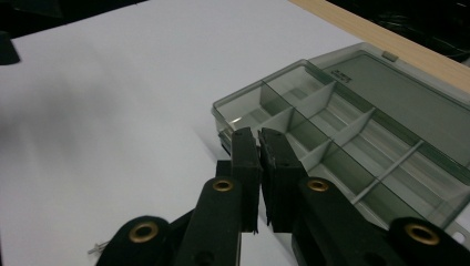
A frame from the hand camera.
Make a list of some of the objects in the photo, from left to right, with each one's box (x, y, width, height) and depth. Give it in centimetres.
- small metal screw: [88, 242, 21, 13]; 19.7 cm
- clear plastic compartment box: [212, 43, 258, 205]; 23.1 cm

